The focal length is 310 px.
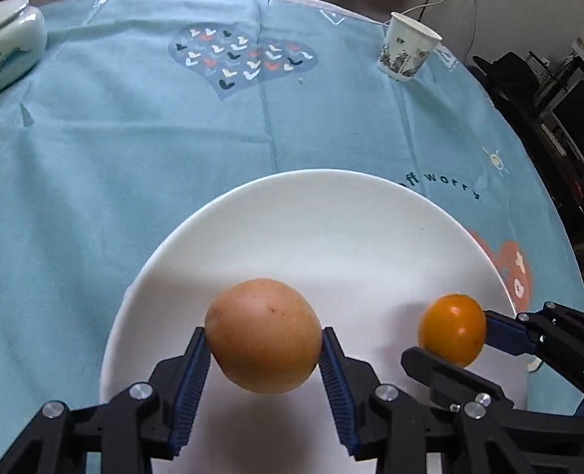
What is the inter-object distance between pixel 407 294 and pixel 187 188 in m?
0.16

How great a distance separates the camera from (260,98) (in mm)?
252

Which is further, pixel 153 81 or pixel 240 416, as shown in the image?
pixel 153 81

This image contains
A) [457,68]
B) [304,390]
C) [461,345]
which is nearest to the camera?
[461,345]

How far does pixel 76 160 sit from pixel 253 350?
182mm

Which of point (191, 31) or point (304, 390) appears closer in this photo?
point (304, 390)

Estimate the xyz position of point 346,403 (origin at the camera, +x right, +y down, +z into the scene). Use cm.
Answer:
(1.6, 4.6, 7.6)

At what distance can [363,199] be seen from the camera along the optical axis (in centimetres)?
18.5

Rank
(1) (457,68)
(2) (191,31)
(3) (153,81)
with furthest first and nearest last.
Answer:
(1) (457,68), (2) (191,31), (3) (153,81)

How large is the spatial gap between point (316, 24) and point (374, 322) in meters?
0.41

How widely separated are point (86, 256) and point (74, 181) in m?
0.06

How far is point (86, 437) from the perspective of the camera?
2.13 inches

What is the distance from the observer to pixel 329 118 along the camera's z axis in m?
0.26

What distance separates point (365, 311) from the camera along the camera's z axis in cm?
17.3

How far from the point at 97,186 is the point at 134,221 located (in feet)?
0.13

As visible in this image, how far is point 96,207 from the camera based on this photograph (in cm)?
16.0

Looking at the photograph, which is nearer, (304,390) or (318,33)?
(304,390)

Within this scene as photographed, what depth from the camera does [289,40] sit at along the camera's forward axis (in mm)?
321

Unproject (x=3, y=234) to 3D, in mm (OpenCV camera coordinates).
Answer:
(-184, -5, 131)

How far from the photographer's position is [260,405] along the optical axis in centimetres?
13.3

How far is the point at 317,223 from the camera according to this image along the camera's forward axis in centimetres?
17.8

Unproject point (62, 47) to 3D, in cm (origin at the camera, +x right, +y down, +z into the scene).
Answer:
(-25.9, -23.2, 23.1)

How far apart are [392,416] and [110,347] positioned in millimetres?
104
